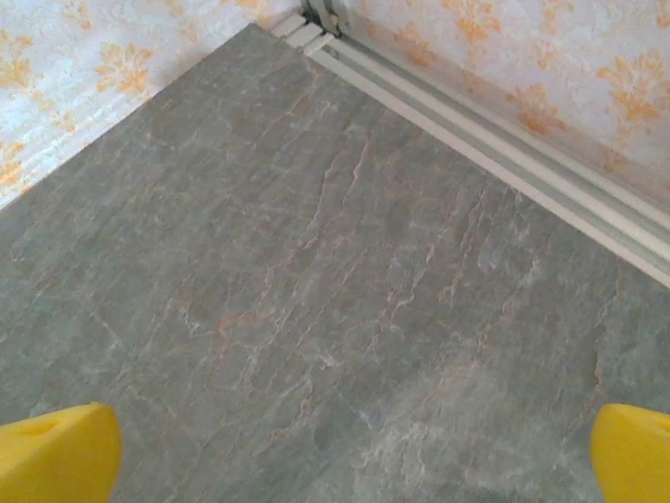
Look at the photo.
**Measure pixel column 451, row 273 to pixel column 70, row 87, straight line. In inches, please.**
roughly 14.7 in

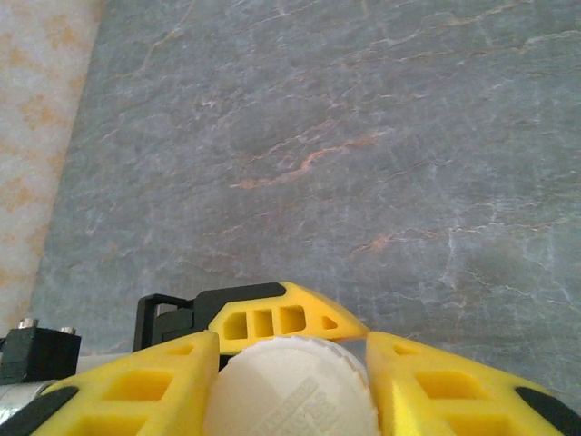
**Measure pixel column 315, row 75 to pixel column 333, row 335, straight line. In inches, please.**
roughly 12.5 in

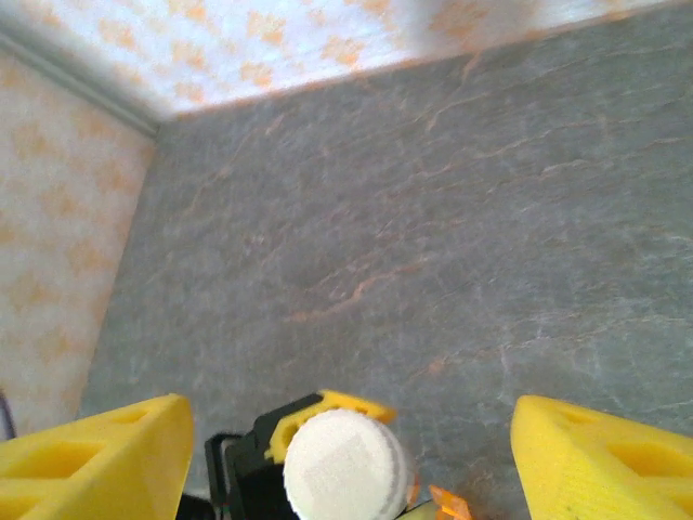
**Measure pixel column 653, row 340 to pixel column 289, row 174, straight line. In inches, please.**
roughly 16.7 in

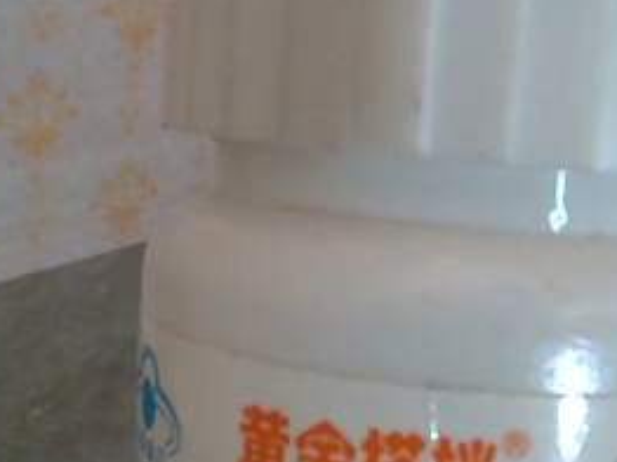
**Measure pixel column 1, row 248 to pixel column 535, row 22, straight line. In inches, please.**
roughly 22.1 in

